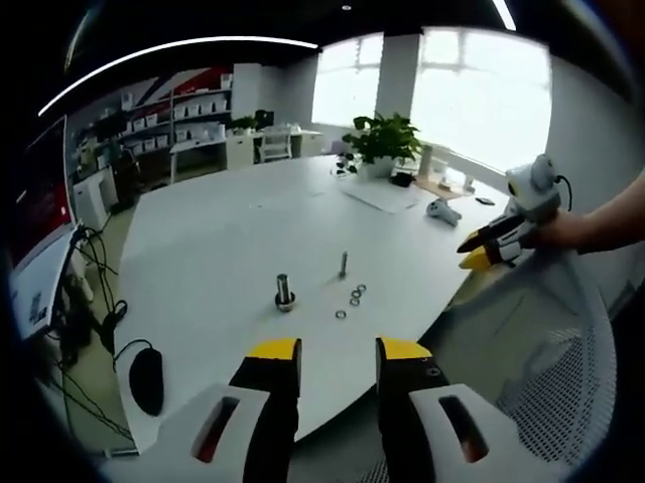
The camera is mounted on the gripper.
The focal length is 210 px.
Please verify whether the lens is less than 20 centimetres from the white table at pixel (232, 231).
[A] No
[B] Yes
A
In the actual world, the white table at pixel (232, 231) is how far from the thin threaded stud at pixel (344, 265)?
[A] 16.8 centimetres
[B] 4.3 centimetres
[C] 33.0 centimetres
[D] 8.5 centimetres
C
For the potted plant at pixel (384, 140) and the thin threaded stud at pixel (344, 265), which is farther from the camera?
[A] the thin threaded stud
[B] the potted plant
B
